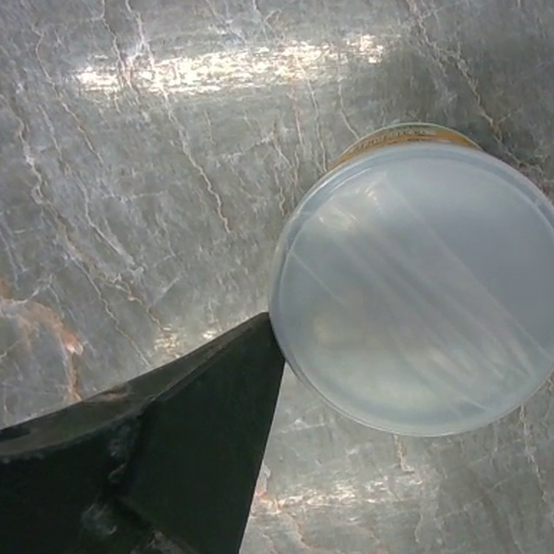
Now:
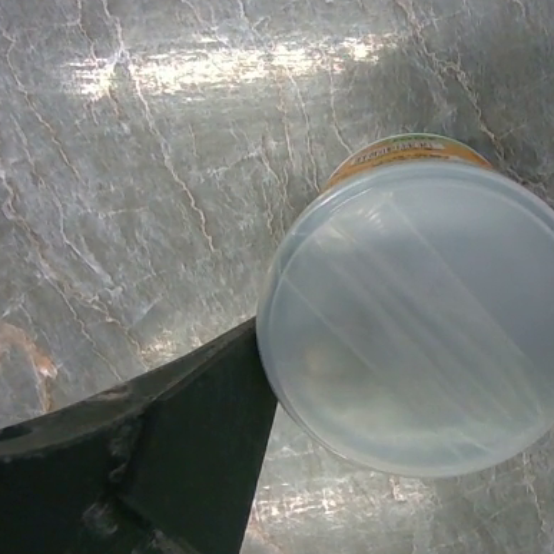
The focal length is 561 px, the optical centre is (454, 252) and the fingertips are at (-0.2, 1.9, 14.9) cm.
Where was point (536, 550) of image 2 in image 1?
[537, 519]
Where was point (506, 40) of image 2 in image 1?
[502, 30]
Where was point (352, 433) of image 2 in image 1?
[359, 395]
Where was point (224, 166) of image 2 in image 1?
[238, 152]
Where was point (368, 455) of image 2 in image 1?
[375, 417]
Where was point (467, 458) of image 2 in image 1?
[465, 416]
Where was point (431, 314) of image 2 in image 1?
[427, 283]
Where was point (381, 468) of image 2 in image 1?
[387, 429]
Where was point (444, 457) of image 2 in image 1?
[444, 416]
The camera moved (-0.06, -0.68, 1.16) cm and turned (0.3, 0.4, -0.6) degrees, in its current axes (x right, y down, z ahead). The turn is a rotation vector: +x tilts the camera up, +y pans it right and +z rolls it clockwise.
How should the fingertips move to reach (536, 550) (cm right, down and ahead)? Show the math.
In image 1: (537, 519)
Lens distortion: small
Corrected for the turn = (537, 519) rotated by (-0.3, -0.4, 0.6) degrees = (530, 523)
Parallax in y = 523 - 550 = -27 px
Pixels from centre = 523 - 252 = 271 px
Depth = (focal length * move down - pixels from centre * move ahead) / parallax = (561 * (-0.68) - 271 * 1.16) / (-27) = (-381.48 - 314.36) / (-27) = -695.84 / (-27) = 25.8 cm
Right of the camera ~ 3.8 cm
Down from the camera ~ 13.9 cm
From the fingertips = (right, down, depth) - fingertips = (3.8, 13.9, 25.8) - (-0.2, 1.9, 14.9) = (4.0, 12.0, 10.9) cm
Between the fingers? no
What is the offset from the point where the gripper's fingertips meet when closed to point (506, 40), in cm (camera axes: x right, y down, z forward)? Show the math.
In image 1: (502, 30)
Lens distortion: small
Corrected for the turn = (502, 30) rotated by (-0.3, -0.4, 0.6) degrees = (500, 34)
Parallax in x = 500 - 506 = -6 px, too small to triangulate
Depth by eye ~ 18.7 cm
Right of the camera = (x - centre x) * depth / focal length = (506 - 454) * 18.7 / 561 = 1.7 cm
Down from the camera = (y - centre y) * depth / focal length = (40 - 252) * 18.7 / 561 = -7.1 cm
From the fingertips = (right, down, depth) - fingertips = (1.7, -7.1, 18.7) - (-0.2, 1.9, 14.9) = (1.9, -9.0, 3.8) cm
Between the fingers? no
